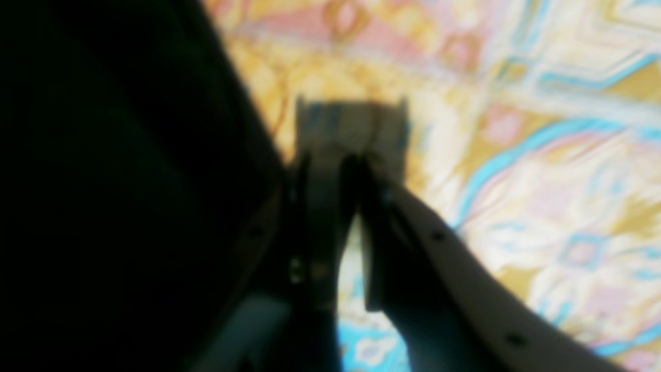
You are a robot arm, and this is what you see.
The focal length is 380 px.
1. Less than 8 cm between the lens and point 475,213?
No.
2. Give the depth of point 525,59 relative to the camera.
10.5 cm.
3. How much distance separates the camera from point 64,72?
11.0 cm.
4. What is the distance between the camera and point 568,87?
10.6 cm.
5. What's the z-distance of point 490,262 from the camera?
12.0 cm.
